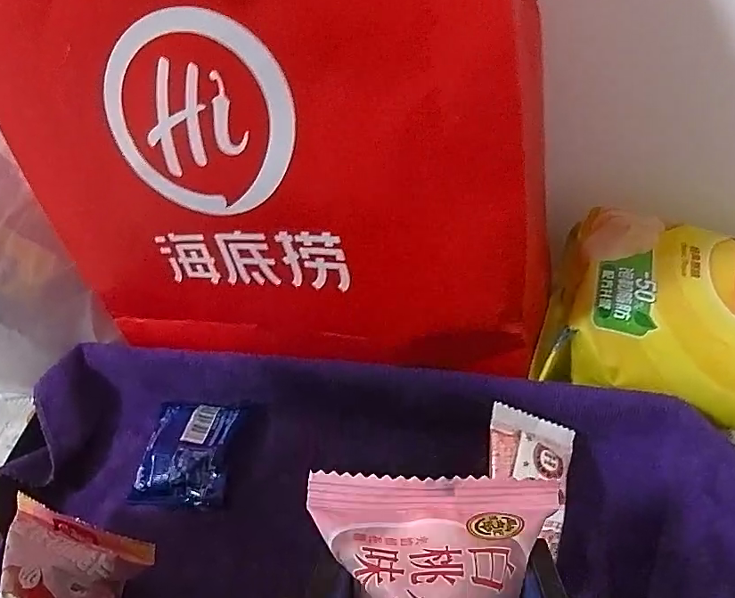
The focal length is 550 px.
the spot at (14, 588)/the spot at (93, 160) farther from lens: The spot at (93, 160).
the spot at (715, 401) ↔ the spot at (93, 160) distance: 283 mm.
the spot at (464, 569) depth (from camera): 91 mm.
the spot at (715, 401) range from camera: 194 mm.
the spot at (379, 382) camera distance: 231 mm.
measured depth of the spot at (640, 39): 229 mm.
